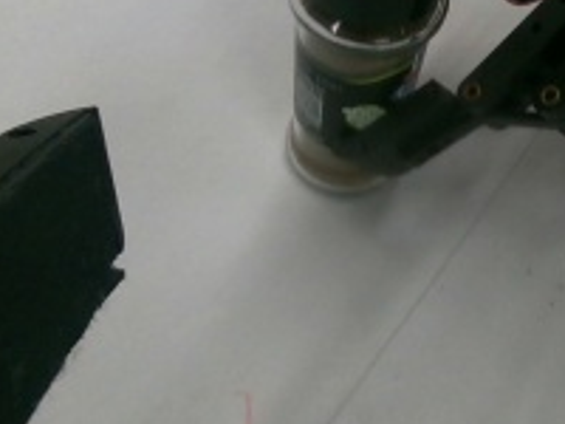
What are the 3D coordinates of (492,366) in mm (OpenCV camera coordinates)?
(66, 49, 187)

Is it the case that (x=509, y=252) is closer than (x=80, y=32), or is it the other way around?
(x=509, y=252)

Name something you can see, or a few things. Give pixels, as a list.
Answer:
- glass spice jar [363,32]

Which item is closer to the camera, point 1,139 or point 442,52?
point 1,139

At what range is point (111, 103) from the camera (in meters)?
0.236

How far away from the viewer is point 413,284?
20.0 cm

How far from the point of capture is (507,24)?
255 millimetres

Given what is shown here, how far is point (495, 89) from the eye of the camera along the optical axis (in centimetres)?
15.4

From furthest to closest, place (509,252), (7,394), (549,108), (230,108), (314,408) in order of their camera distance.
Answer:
(230,108) → (509,252) → (314,408) → (549,108) → (7,394)

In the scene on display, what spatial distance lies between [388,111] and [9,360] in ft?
0.417

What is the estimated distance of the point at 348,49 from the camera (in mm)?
151

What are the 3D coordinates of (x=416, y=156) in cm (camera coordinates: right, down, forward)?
(4.0, -1.6, 17.6)

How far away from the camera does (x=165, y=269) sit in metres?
0.204

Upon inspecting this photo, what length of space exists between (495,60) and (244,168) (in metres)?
0.099

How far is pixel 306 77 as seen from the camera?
0.172 metres

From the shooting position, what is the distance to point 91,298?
0.281ft

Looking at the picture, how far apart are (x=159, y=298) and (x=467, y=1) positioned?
18.0cm

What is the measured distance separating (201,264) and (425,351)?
0.077 metres
